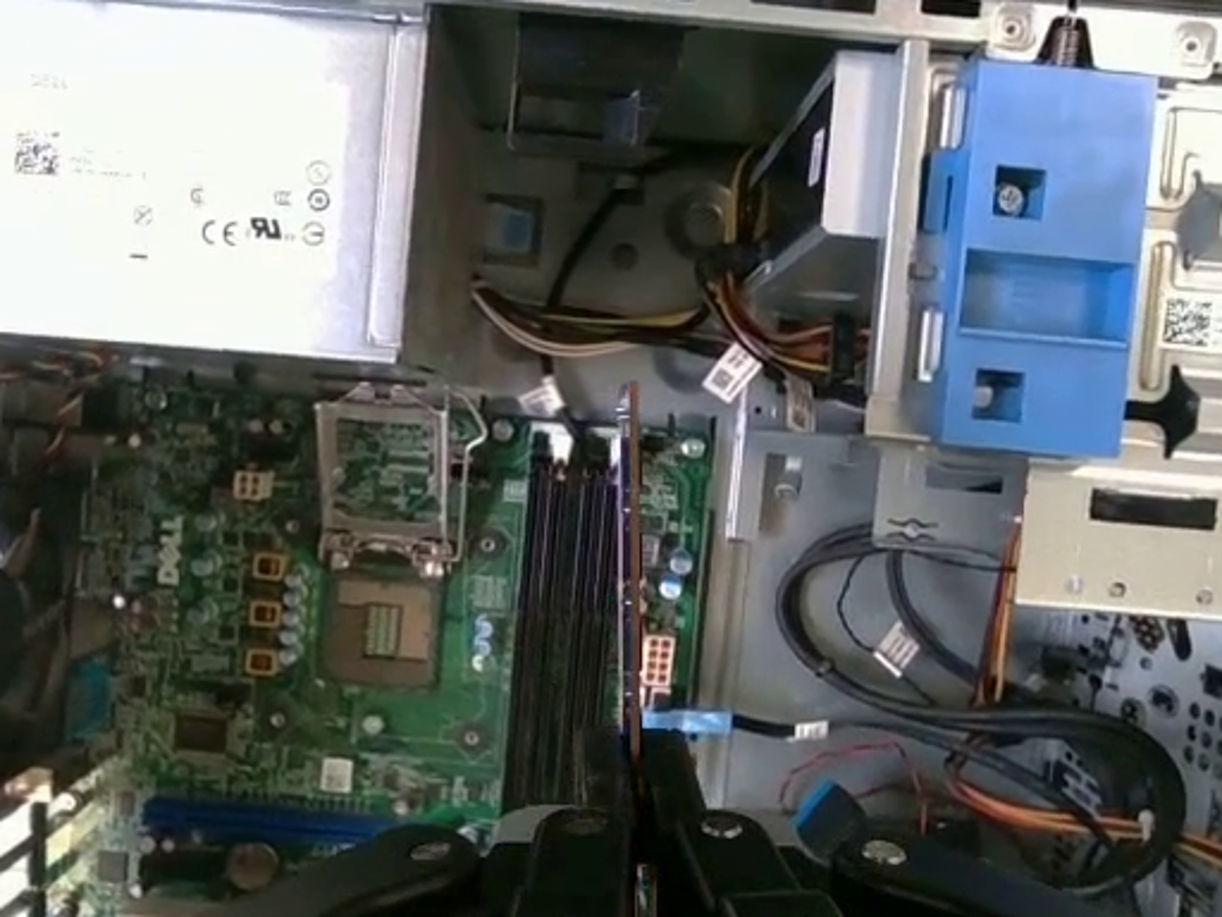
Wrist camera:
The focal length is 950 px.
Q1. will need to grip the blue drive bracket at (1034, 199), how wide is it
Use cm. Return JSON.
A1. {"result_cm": 4.5}

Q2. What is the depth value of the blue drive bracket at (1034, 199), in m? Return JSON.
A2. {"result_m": 0.201}

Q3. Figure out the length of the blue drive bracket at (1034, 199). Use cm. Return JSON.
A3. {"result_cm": 8.1}

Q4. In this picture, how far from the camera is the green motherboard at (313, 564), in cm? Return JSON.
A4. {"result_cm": 35.8}

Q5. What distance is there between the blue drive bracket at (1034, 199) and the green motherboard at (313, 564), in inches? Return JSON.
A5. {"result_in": 10.6}

